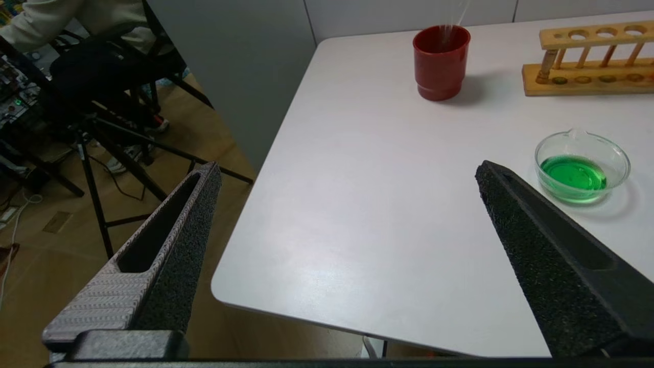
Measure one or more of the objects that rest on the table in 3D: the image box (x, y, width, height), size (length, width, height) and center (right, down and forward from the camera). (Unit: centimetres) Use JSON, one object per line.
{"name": "glass dish", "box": [535, 129, 95, 75], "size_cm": [9.1, 8.9, 3.0], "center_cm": [29.7, -1.8, 38.9]}

